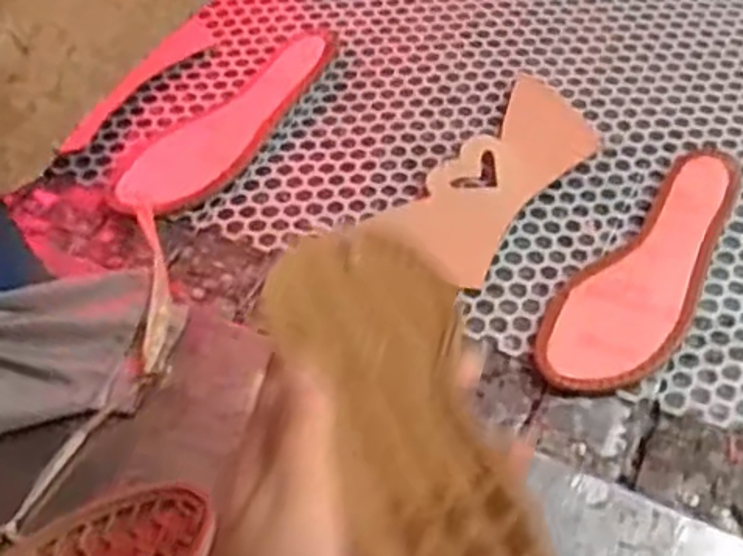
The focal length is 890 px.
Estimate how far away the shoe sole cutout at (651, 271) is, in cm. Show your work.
Opposite edges: (739, 167), (545, 381)
True size ≈ 19.0 cm
Size in the image = √((739 − 545)² + (381 − 167)²) = 289 px
Distance = focal length × true size ÷ size in the image = 890 × 19.0 ÷ 289 = 58.5 cm
